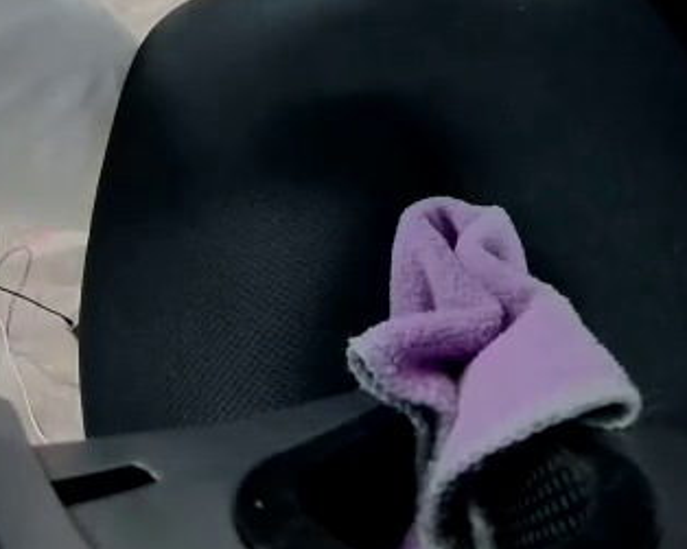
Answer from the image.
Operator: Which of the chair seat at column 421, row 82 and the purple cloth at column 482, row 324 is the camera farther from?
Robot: The chair seat lies farther out.
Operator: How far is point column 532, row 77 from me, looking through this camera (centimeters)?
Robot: Roughly 13.5 centimeters from the viewpoint.
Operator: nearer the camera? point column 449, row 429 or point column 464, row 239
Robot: Point column 449, row 429.
